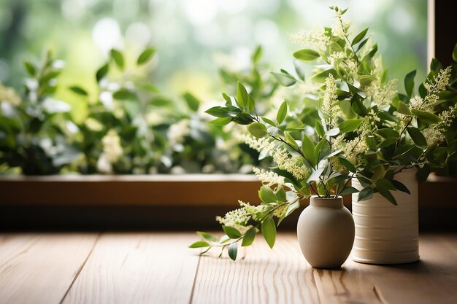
Q1. Which of the two, the vase base @ x=385, y=261 or the white blossom @ x=331, y=102, is bigger when measured along its longest axis? Answer in a sentence.
A1. That would be the vase base.

Q2. The ribbed white vase @ x=388, y=224 length? Roughly is fine. Tell me briefly.
A2. 17 centimetres, roughly.

Q3. Can you tell how far the ribbed white vase @ x=388, y=224 is from the camera? Roughly is fine. Tell me briefly.
A3. Somewhere near 135 centimetres.

